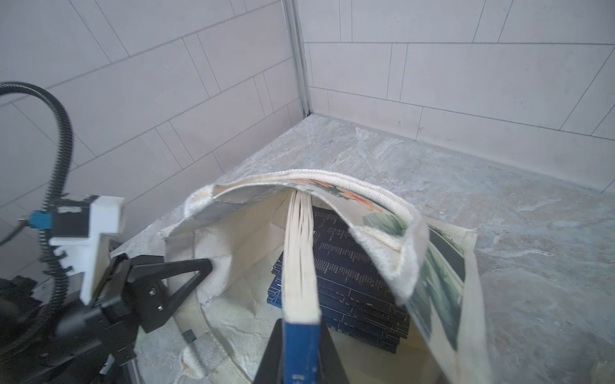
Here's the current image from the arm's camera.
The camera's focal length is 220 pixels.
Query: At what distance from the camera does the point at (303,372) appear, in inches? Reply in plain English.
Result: Along the camera's viewing axis, the point at (303,372) is 2.6 in out.
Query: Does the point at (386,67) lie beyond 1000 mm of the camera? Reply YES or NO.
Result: NO
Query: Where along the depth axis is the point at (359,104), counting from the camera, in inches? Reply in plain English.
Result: The z-distance from the camera to the point at (359,104) is 25.1 in.
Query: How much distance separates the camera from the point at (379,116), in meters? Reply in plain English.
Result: In this image, the depth of the point at (379,116) is roughly 0.611 m.
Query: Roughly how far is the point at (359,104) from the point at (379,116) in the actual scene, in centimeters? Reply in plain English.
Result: The vector from the point at (359,104) to the point at (379,116) has a length of 7.1 cm.
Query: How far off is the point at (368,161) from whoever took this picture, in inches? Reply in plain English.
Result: The distance from the camera to the point at (368,161) is 21.2 in.
